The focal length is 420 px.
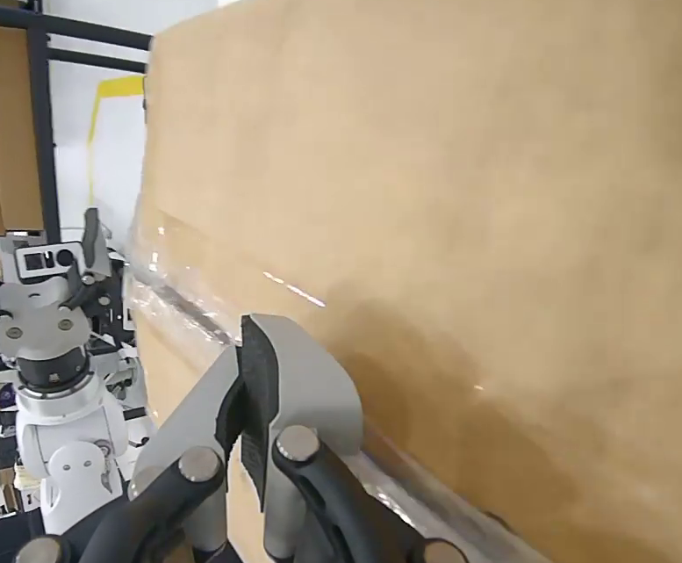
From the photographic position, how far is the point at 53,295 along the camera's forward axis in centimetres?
30.3

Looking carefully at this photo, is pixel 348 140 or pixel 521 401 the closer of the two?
pixel 521 401

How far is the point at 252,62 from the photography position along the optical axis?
0.151m

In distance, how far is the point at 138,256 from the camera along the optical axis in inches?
9.60

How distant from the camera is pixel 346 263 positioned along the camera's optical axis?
0.411 ft

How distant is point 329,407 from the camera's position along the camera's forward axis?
0.092 meters

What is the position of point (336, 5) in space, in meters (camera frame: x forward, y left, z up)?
(0.122, 0.001, 0.074)

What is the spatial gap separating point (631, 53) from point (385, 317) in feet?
0.234

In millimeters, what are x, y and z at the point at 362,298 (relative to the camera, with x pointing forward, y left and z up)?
(122, -5, -6)

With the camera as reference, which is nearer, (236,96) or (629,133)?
(629,133)

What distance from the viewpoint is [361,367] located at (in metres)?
0.124

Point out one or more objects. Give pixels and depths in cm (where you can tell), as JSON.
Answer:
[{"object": "box", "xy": [499, 169], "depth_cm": 9.3}, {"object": "tape", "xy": [189, 307]}]

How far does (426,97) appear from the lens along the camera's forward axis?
104mm

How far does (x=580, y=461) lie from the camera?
0.086 meters

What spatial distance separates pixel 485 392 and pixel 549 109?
58 millimetres

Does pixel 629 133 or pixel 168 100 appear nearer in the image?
pixel 629 133

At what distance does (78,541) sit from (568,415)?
0.306 ft

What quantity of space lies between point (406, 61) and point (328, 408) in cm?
8.3
